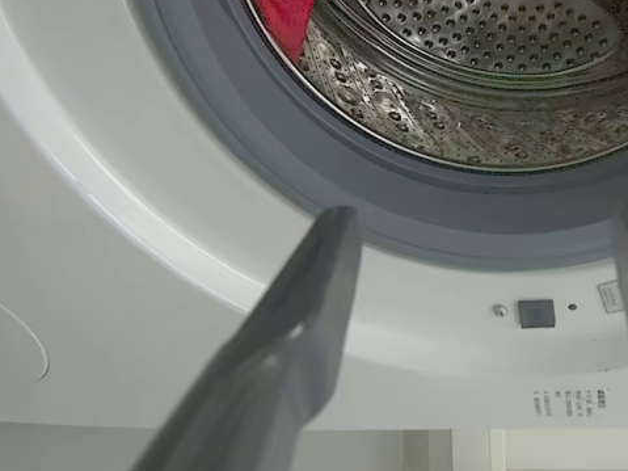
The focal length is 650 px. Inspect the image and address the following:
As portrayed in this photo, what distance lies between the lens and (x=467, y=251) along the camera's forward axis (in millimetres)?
358

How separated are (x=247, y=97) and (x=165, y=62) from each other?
4.2 centimetres

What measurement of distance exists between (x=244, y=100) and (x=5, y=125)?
0.403 feet

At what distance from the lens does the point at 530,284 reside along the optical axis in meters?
0.361

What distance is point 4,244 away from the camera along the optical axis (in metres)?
0.442

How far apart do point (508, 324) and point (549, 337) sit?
0.027 metres

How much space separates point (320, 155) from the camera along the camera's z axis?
1.244 ft

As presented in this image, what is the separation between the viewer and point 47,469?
2.255 feet

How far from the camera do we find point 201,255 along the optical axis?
415mm

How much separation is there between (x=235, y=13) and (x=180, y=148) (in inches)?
3.14

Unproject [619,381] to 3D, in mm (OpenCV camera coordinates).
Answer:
(178, 89, 358)

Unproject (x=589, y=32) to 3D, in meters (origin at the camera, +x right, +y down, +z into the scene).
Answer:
(0.314, -0.239, 0.690)

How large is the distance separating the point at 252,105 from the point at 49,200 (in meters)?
0.130

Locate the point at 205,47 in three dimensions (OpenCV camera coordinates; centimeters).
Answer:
(-5.2, -9.3, 33.6)

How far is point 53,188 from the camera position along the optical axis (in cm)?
39.6

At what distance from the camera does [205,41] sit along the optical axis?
0.335 meters

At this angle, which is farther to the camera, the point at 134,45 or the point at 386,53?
the point at 386,53

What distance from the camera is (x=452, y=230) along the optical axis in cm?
37.1

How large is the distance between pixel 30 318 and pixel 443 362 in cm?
27.0

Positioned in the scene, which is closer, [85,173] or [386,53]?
[85,173]
